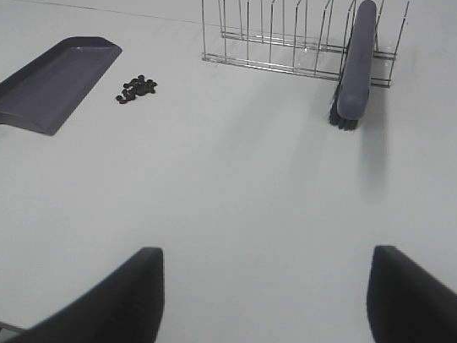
<question>Figure out the three-component gripper-frame offset to the brush. Give it in centimeters.</question>
<answer>right by 10.8, up by 1.1 and forward by 37.9</answer>
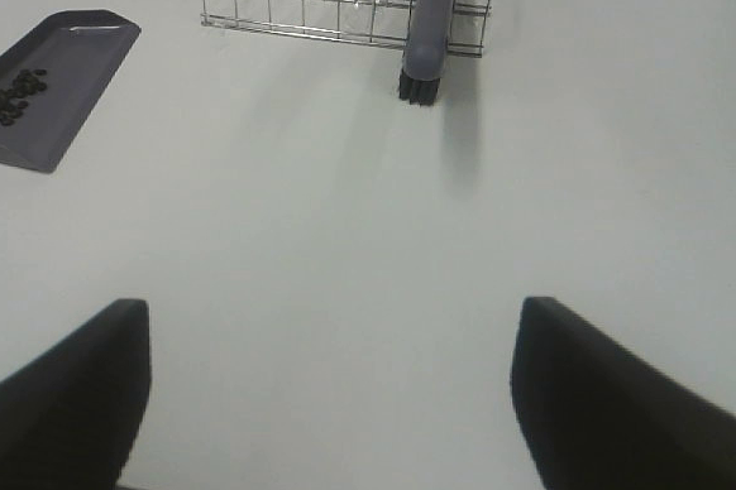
<question>Figure out the three-component gripper-frame offset to the brush. Give it in centimeters.</question>
<answer>right by 8.8, up by 2.2 and forward by 41.4</answer>
